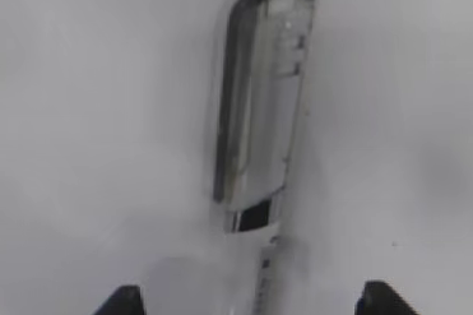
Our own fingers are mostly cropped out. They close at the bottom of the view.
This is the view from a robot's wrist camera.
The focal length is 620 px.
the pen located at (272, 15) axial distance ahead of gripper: 0.6 in.
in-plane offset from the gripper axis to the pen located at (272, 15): 0.2 in to the right; 2.0 in up.
